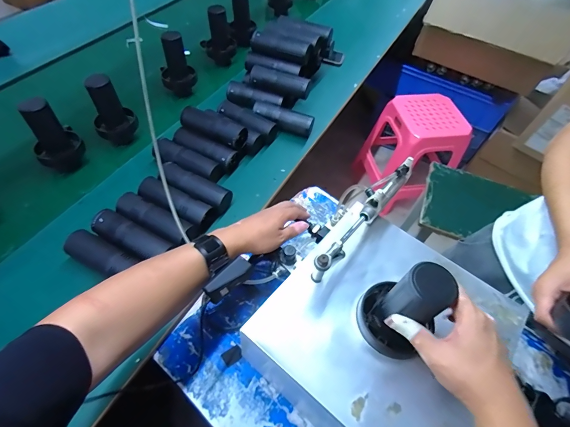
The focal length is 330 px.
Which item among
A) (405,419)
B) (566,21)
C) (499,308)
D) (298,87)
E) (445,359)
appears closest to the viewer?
(445,359)

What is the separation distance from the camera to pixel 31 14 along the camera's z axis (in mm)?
1134

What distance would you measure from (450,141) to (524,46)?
454 millimetres

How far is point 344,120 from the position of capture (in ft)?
6.344

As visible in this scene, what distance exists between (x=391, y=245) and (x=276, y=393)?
307 millimetres

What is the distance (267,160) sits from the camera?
83.2 centimetres

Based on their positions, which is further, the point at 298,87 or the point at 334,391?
the point at 298,87

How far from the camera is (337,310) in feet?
1.519

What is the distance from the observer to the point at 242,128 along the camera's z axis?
0.757 meters

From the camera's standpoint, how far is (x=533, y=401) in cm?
50.3

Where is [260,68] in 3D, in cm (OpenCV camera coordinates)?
(-6.7, -39.6, 89.1)

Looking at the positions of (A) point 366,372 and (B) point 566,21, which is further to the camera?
(B) point 566,21

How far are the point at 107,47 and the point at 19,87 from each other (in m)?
0.304

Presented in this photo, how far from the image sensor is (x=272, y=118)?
87.6 cm

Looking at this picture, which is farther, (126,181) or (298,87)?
(298,87)

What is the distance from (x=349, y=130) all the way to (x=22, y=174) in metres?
1.625

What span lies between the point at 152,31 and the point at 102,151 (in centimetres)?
62.7

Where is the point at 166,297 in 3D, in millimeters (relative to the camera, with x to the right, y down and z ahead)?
(-148, 106, 403)

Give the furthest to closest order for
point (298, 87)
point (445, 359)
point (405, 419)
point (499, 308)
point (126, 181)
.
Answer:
point (298, 87), point (126, 181), point (499, 308), point (405, 419), point (445, 359)

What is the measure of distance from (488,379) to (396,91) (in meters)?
1.717

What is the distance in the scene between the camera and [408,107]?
1490mm

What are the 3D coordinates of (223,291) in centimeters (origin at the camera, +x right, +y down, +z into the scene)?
(-8.4, 10.6, 44.0)

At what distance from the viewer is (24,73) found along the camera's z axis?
0.935 m
